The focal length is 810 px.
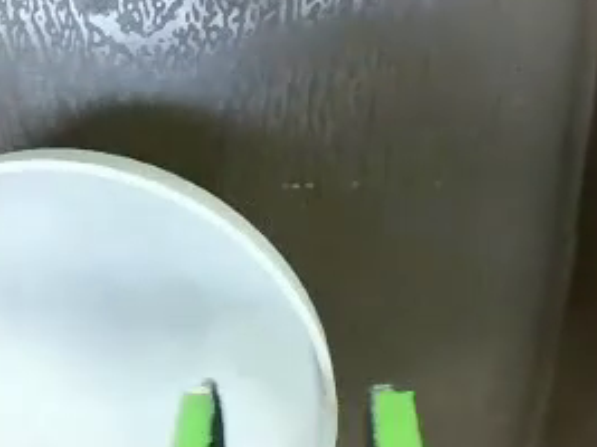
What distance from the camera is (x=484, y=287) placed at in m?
0.215

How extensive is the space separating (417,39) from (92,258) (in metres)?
0.093

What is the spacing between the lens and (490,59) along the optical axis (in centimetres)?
19.4

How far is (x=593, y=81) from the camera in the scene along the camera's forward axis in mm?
196

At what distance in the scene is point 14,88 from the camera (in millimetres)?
194

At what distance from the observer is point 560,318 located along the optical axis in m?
0.219

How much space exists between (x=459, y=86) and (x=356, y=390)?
8.9cm

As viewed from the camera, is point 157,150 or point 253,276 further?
point 157,150

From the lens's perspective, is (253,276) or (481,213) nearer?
(253,276)

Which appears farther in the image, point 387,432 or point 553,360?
point 553,360

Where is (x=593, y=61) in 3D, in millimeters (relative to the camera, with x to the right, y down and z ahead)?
(76, -41, 195)

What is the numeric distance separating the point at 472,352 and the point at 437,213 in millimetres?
43

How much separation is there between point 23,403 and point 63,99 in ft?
0.249

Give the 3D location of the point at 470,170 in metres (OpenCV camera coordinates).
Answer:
(0.044, -0.013, 0.204)

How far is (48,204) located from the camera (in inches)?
6.56

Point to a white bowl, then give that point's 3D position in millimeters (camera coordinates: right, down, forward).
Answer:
(61, 354), at (-56, 31, 184)

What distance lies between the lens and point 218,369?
0.589 ft

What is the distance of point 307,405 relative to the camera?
0.171m
